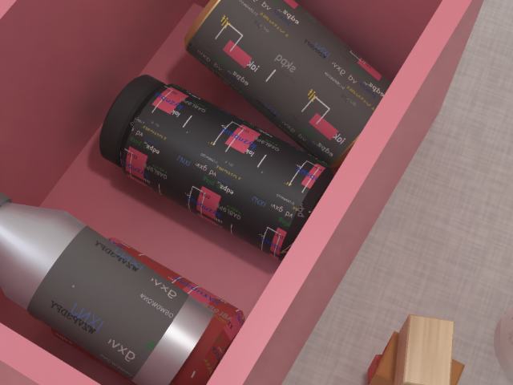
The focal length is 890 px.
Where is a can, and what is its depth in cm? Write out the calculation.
Position in the image: (289, 71)
Opposite edges: (254, 107), (323, 25)
Size in the image = √((323 − 254)² + (107 − 25)²) = 107 px
Actual size ≈ 6.4 cm
Distance from the camera = focal length × actual size ÷ size in the image = 890 × 6.4 ÷ 107 = 53.2 cm
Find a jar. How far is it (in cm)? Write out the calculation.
Position in the image: (213, 163)
Opposite edges: (185, 208), (236, 116)
Size in the image = √((236 − 185)² + (208 − 116)²) = 105 px
Actual size ≈ 6.2 cm
Distance from the camera = focal length × actual size ÷ size in the image = 890 × 6.2 ÷ 105 = 52.6 cm
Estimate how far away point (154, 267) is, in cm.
49.2
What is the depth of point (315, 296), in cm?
44.6
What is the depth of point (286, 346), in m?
0.439
